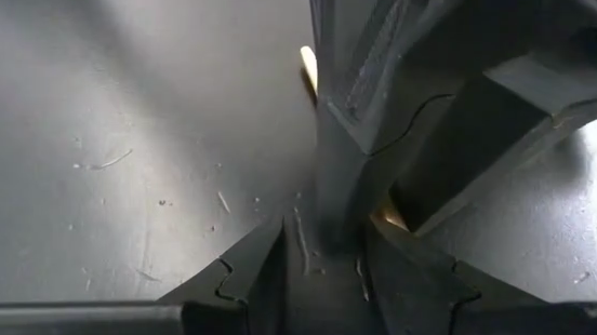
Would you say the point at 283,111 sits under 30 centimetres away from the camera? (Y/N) Y
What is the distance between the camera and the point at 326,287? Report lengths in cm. 11 centimetres
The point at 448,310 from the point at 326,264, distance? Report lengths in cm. 5 centimetres
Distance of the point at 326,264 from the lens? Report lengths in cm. 11 centimetres
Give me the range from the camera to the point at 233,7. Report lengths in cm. 14 centimetres
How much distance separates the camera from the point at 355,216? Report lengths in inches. 4 inches
